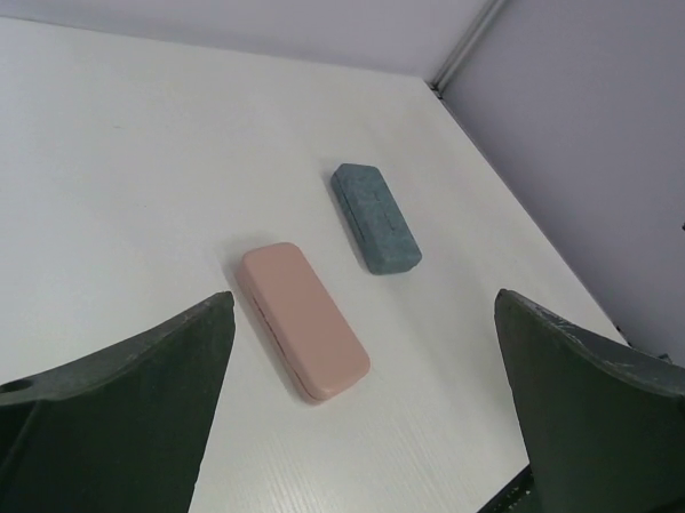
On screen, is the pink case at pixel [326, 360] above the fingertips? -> No.
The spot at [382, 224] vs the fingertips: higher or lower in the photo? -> In the photo, the spot at [382, 224] appears higher than the fingertips.
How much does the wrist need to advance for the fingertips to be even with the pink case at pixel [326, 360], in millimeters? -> About 98 millimeters.
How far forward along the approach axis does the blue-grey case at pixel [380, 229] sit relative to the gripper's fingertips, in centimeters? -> Close to 28.4 centimeters.
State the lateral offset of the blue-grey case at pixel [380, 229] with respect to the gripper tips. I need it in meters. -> Estimate: 0.018 meters right.
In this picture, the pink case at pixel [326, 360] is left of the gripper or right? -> My answer: left.
